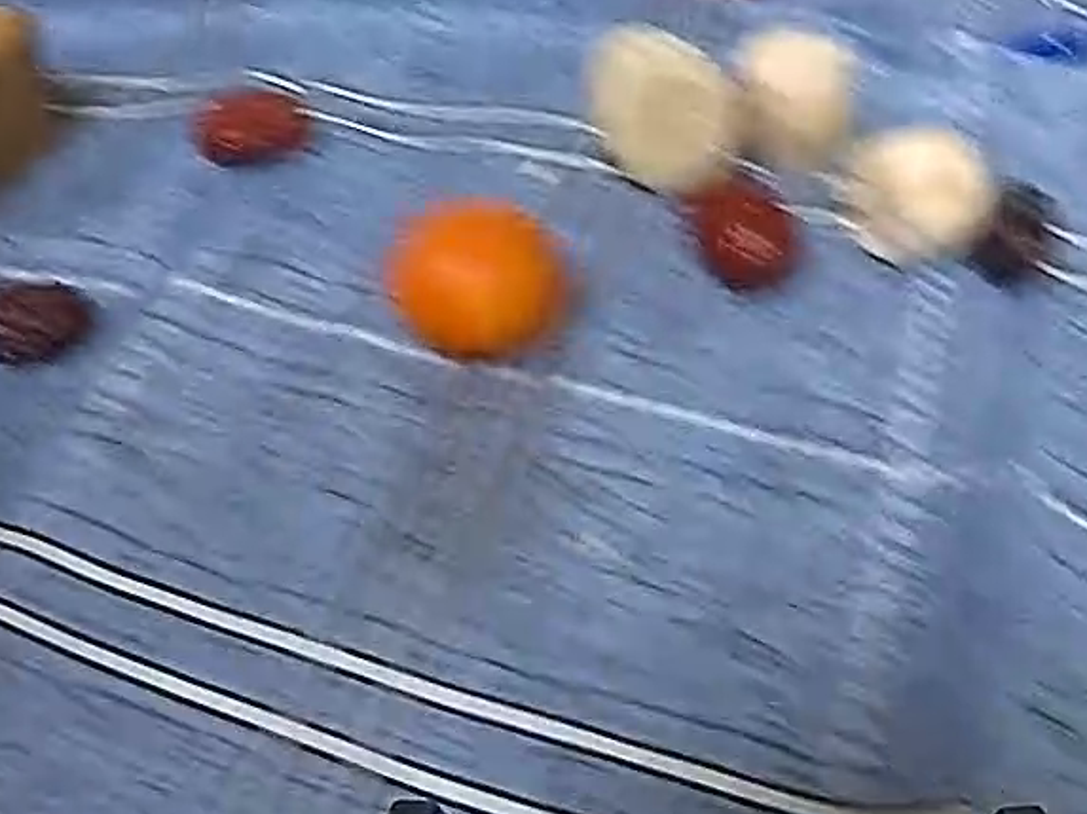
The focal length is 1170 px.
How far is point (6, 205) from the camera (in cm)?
26.3
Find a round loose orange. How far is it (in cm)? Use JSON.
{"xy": [477, 276], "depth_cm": 21.2}
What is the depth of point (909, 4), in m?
0.32
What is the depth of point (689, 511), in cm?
20.7
